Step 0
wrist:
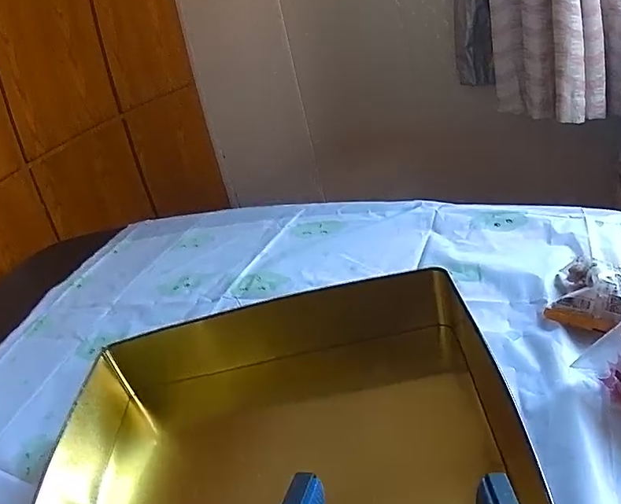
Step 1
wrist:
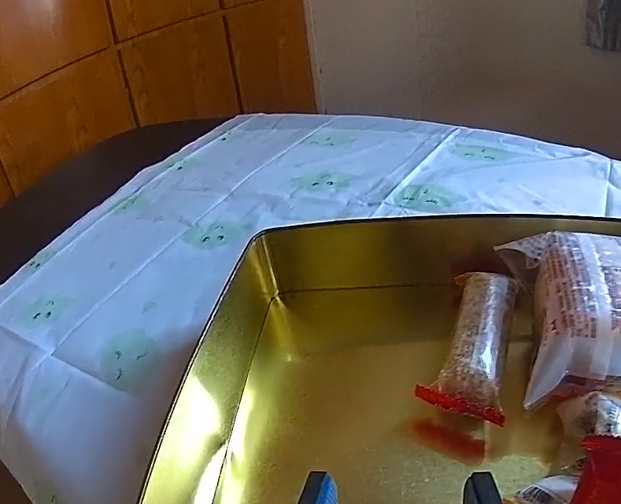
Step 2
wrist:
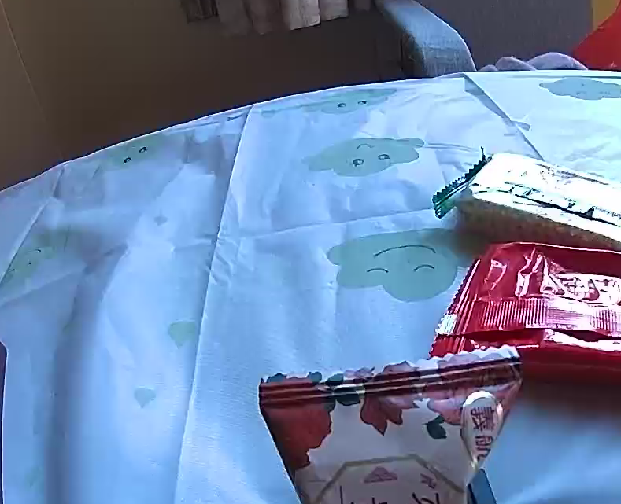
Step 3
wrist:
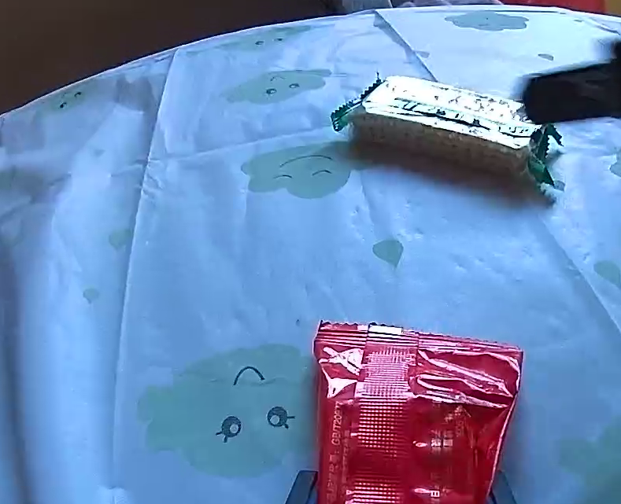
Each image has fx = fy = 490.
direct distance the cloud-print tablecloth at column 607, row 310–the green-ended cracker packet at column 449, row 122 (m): 0.113
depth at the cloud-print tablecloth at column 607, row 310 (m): 0.145
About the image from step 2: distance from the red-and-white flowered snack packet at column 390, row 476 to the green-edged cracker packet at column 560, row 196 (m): 0.150
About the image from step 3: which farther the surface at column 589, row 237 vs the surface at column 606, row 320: surface at column 589, row 237
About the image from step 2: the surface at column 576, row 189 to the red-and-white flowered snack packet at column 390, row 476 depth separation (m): 0.105
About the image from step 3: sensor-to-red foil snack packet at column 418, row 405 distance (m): 0.103
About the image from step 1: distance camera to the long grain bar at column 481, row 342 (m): 0.226
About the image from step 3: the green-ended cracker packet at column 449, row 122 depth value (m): 0.214
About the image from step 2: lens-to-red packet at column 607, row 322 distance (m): 0.127
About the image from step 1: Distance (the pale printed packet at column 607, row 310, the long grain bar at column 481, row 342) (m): 0.065
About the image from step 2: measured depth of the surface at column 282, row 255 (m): 0.208
